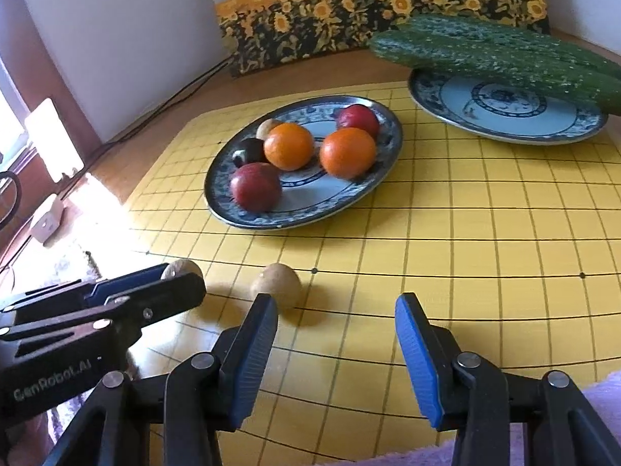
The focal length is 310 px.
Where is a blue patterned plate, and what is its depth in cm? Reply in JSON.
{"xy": [313, 196], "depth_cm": 19.5}
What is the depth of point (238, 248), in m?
0.19
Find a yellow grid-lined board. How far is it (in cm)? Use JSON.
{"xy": [547, 256], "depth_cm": 13.3}
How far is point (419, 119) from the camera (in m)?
0.23
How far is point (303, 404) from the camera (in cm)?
11.8
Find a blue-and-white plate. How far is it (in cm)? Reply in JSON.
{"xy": [494, 111], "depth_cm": 21.2}
